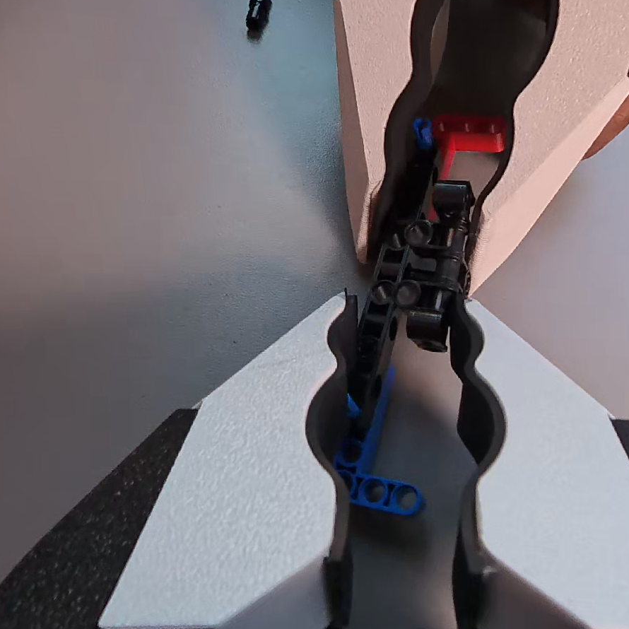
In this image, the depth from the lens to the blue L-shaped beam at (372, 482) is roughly 5.4 inches.
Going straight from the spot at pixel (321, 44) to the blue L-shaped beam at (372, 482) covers 5.6 inches.
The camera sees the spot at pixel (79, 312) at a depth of 6.3 inches.
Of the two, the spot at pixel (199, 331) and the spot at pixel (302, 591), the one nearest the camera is the spot at pixel (302, 591).
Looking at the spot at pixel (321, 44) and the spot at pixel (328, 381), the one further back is the spot at pixel (321, 44).
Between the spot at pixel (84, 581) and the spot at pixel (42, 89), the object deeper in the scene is the spot at pixel (42, 89).
